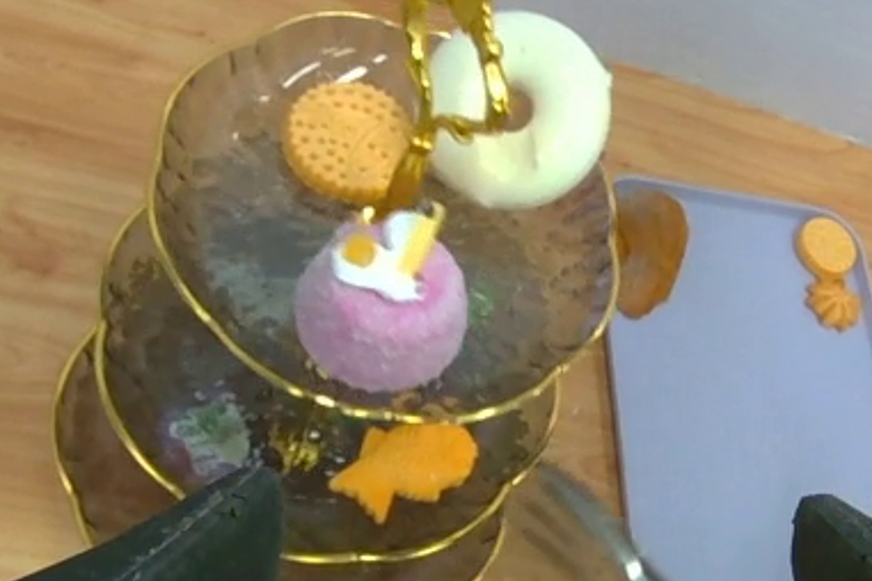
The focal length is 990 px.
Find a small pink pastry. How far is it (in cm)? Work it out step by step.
Pixel: (376, 314)
Edge pixels: (295, 325), (463, 287)
Size in the image = √((463 − 295)² + (325 − 287)²) = 172 px
Actual size ≈ 5.4 cm
Depth = focal length × actual size ÷ size in the image = 990 × 5.4 ÷ 172 = 31.1 cm
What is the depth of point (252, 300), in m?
0.307
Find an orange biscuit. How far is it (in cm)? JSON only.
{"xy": [349, 129], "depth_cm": 34.5}
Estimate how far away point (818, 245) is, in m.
0.724
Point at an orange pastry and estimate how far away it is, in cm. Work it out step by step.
Pixel: (417, 456)
Edge pixels: (339, 492), (470, 436)
Size in the image = √((470 − 339)² + (492 − 436)²) = 142 px
Actual size ≈ 6.0 cm
Depth = focal length × actual size ÷ size in the image = 990 × 6.0 ÷ 142 = 41.8 cm
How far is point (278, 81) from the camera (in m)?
0.335
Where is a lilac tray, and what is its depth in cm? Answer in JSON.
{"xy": [760, 422], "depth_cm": 65.5}
